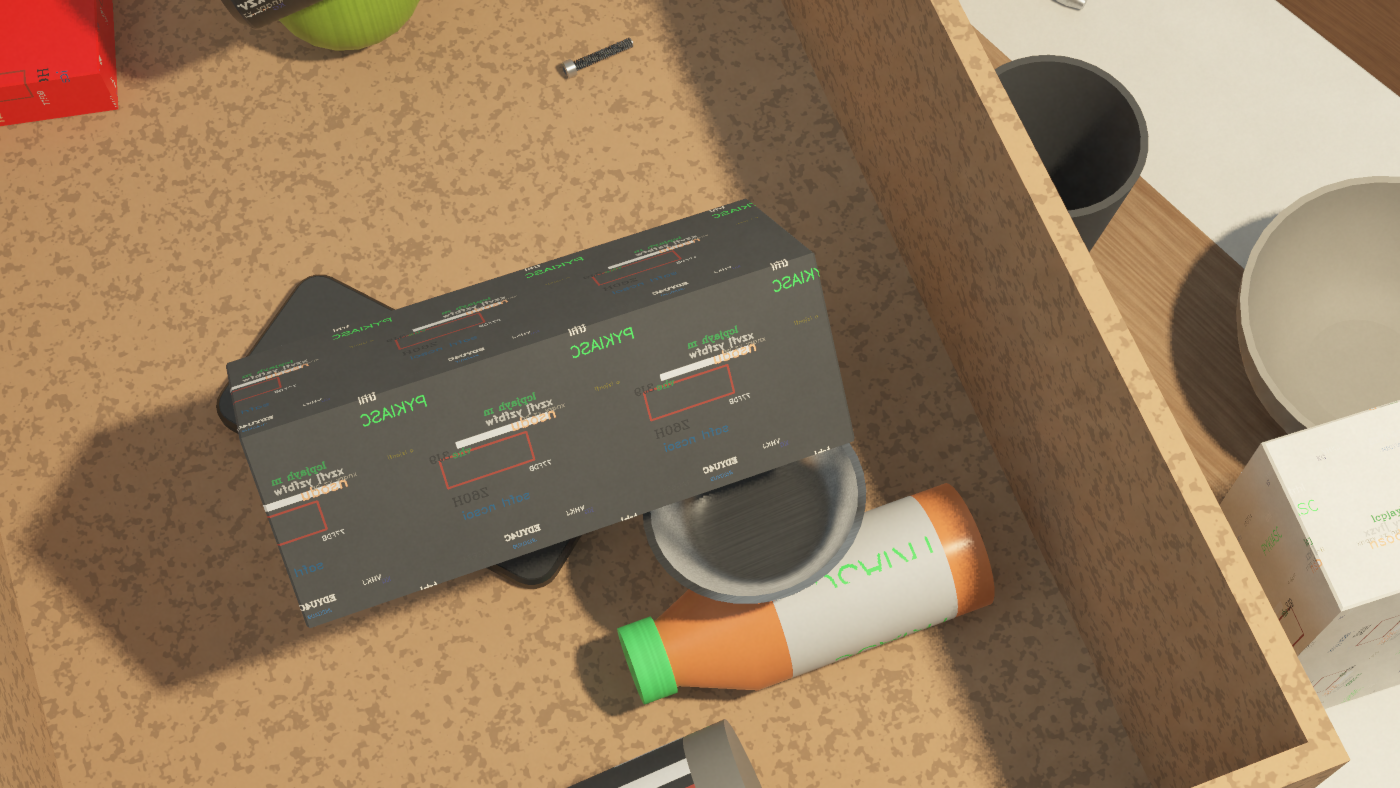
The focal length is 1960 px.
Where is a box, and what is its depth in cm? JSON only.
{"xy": [538, 406], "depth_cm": 64.2}
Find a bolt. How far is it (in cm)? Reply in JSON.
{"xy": [595, 57], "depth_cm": 85.7}
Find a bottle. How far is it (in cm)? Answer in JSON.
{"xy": [830, 619], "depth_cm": 71.3}
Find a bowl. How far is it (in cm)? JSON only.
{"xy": [763, 529], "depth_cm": 72.2}
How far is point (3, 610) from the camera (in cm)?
73.7
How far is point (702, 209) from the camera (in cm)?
83.3
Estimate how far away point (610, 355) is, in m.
0.643
